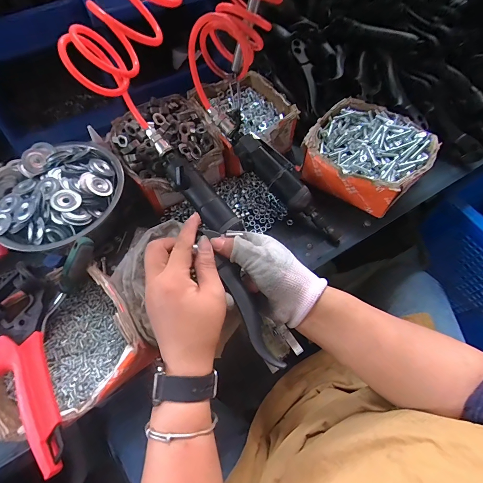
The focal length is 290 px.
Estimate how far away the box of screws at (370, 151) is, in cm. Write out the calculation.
Edges: (312, 127), (418, 180)
Real size across the line of sight ≈ 19.0 cm
Apparent size = √((418 − 312)² + (180 − 127)²) = 119 px
Distance = focal length × real size ÷ apparent size = 290 × 19.0 ÷ 119 = 46.3 cm
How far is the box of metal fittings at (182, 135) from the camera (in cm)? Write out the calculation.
Edges: (128, 111), (179, 202)
Real size across the line of sight ≈ 16.8 cm
Apparent size = √((179 − 128)² + (202 − 111)²) = 104 px
Distance = focal length × real size ÷ apparent size = 290 × 16.8 ÷ 104 = 46.8 cm
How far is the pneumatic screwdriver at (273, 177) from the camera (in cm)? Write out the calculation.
Edges: (210, 106), (337, 246)
Real size across the line of sight ≈ 27.7 cm
Apparent size = √((337 − 210)² + (246 − 106)²) = 189 px
Distance = focal length × real size ÷ apparent size = 290 × 27.7 ÷ 189 = 42.5 cm
